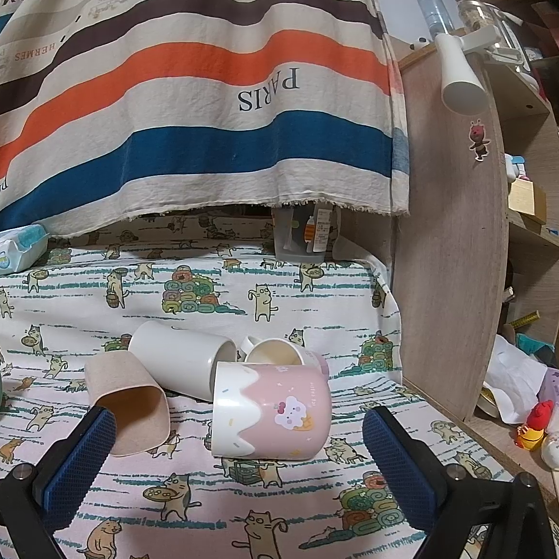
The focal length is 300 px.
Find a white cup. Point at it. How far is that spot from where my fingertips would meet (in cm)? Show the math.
Where the fingertips would meet: pixel (243, 403), depth ~ 12.9 cm
White cup: pixel (180, 359), depth ~ 31.7 cm
Ahead = object depth - fingertip depth = 31.7 - 12.9 = 18.8 cm
Right of the fingertips ~ -6.6 cm
Down from the fingertips ~ 0.4 cm
Total distance = sqrt(ahead**2 + right**2 + down**2) = sqrt(18.8**2 + (-6.6)**2 + 0.4**2) = 19.9 cm
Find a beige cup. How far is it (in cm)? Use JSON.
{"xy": [118, 383], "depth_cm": 23.2}
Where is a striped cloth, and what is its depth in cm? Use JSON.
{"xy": [75, 115], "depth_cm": 31.4}
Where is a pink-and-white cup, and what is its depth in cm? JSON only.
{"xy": [271, 411], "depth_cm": 21.0}
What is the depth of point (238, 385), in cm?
22.0
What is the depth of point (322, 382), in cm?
22.8
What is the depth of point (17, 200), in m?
0.379
